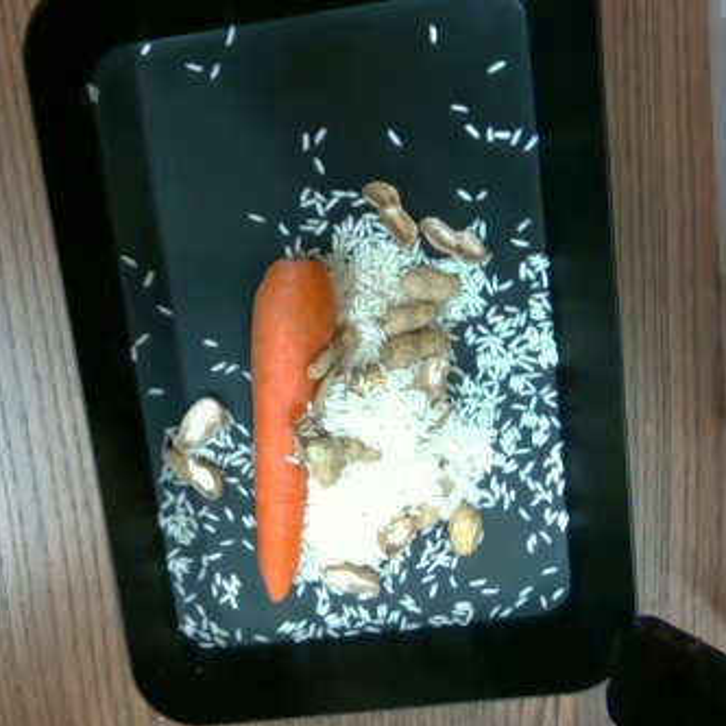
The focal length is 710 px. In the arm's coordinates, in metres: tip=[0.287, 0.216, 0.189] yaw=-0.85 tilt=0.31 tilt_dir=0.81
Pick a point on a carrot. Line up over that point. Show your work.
Carrot: at (288, 426)
Going straight down, the gripper lands at: (287, 421)
Offset right in the picture ≈ -0.001 m
Offset up in the picture ≈ -0.002 m
Picture right, in the arm's axes = (cos(yaw), sin(yaw)) = (cos(-0.85), sin(-0.85)) = (0.660, -0.751)
Picture up, in the arm's axes = (-sin(yaw), cos(yaw)) = (0.751, 0.660)
Move = offset right · picture right + offset up · picture up = -0.001 · (0.660, -0.751) + (-0.002) · (0.751, 0.660) = (-0.002, -0.001) m
Goal = tip + move = (0.287, 0.216) + (-0.002, -0.001) = (0.285, 0.215) m
Distance to move = √((-0.002)² + (-0.001)²) = 0.002 m
Lined up already (within 0.02 m)? 0.002 < 0.02, so yes
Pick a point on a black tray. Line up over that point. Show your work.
Black tray: at (97, 328)
Going straight down, the gripper lands at: (287, 421)
Offset right in the picture ≈ -0.078 m
Offset up in the picture ≈ 0.033 m
Picture right, in the arm's axes = (cos(yaw), sin(yaw)) = (cos(-0.85), sin(-0.85)) = (0.660, -0.751)
Picture up, in the arm's axes = (-sin(yaw), cos(yaw)) = (0.751, 0.660)
Move = offset right · picture right + offset up · picture up = -0.078 · (0.660, -0.751) + 0.033 · (0.751, 0.660) = (-0.027, 0.080) m
Goal = tip + move = (0.287, 0.216) + (-0.027, 0.080) = (0.260, 0.296) m
Distance to move = √((-0.027)² + 0.080²) = 0.084 m
Lined up already (within 0.02 m)? 0.084 ≥ 0.02, so no
